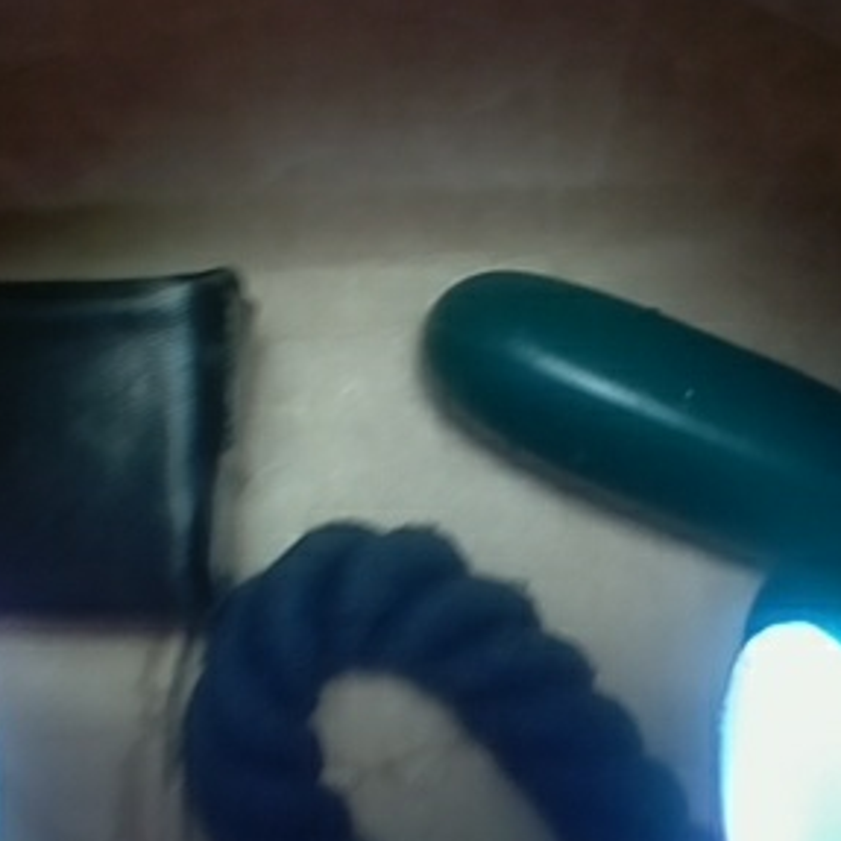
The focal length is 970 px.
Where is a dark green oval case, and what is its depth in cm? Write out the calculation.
Pixel: (672, 417)
Opposite edges: (639, 512), (714, 337)
Size in the image = √((714 - 639)² + (512 - 337)²) = 190 px
Real size ≈ 2.7 cm
Depth = focal length × real size / size in the image = 970 × 2.7 / 190 = 13.8 cm
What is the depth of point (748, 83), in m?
0.146
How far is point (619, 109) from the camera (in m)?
0.147
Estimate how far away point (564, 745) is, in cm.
12.2
